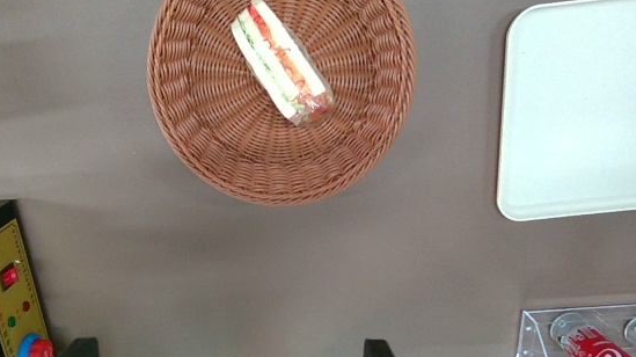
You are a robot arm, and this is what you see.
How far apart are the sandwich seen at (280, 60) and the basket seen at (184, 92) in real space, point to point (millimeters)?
143
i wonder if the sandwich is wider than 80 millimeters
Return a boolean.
false
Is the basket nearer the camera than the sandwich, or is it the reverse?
sandwich
